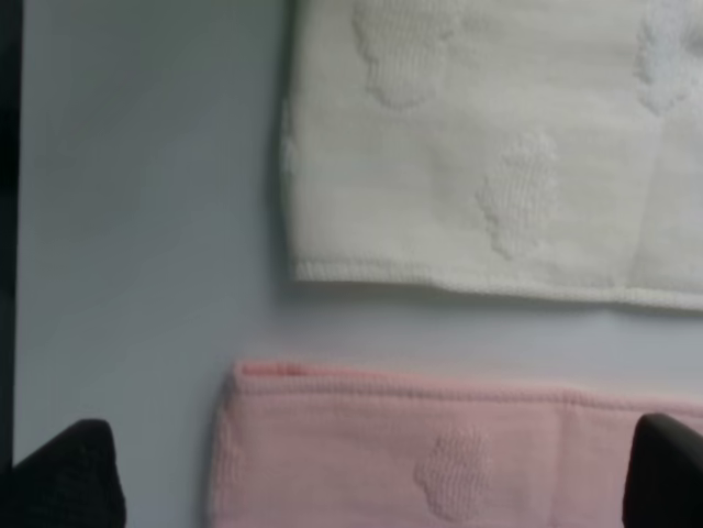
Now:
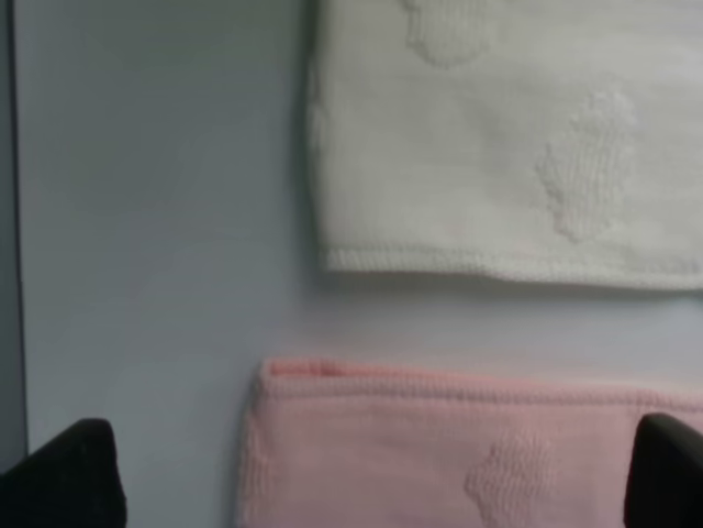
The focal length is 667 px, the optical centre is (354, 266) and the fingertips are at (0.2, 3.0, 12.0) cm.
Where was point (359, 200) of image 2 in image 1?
[325, 219]
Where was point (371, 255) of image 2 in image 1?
[335, 268]
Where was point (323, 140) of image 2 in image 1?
[294, 167]
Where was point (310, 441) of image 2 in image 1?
[277, 434]
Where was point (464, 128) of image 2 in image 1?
[414, 160]
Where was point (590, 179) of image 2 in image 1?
[520, 206]
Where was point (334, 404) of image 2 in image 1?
[299, 400]
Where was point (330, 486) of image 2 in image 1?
[294, 476]
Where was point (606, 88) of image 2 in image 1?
[532, 130]
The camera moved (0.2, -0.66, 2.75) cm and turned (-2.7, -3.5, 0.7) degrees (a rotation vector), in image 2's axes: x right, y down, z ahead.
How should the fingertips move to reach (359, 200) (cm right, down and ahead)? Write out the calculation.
In image 1: (325, 219)
Lens distortion: small
Without the rotation = (325, 219) rotated by (2.7, 3.5, -0.7) degrees = (365, 187)
Parallax in y = 187 - 200 = -13 px
Pixels from centre = 187 - 266 = -79 px
Depth = (focal length × move down - pixels from centre × move ahead) / parallax = (667 × (-0.66) - (-79) × 2.75) / (-13) = (-440.22 - (-217.25)) / (-13) = -222.97 / (-13) = 17.2 cm
Right of the camera = (x - centre x) × depth / focal length = (359 - 354) × 17.2 / 667 = 0.1 cm
Down from the camera = (y - centre y) × depth / focal length = (200 - 266) × 17.2 / 667 = -1.7 cm
From the fingertips = (right, down, depth) - fingertips = (0.1, -1.7, 17.2) - (0.2, 3.0, 12.0) = (-0.1, -4.7, 5.2) cm
Between the fingers? no
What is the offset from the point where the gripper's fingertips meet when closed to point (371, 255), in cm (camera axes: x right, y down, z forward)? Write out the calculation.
In image 1: (335, 268)
Lens distortion: small, but the shift is too small to rely on once the turn is undone
Depth ≈ 18.4 cm
Right of the camera = (x - centre x) × depth / focal length = (371 - 354) × 18.4 / 667 = 0.5 cm
Down from the camera = (y - centre y) × depth / focal length = (255 - 266) × 18.4 / 667 = -0.3 cm
From the fingertips = (right, down, depth) - fingertips = (0.5, -0.3, 18.4) - (0.2, 3.0, 12.0) = (0.3, -3.3, 6.4) cm
Between the fingers? no
